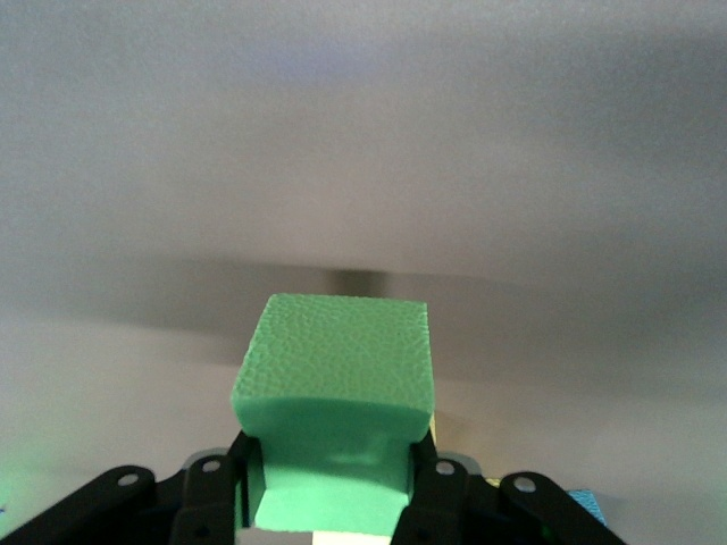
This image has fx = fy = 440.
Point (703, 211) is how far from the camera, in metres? around 0.185 metres
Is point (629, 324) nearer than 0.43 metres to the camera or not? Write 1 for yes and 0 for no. 1
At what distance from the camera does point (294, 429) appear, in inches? around 5.1 inches
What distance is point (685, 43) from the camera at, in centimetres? around 15.1 centimetres
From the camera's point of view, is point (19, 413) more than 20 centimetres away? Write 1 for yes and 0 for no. 1
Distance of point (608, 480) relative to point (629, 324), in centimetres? around 13.9 centimetres
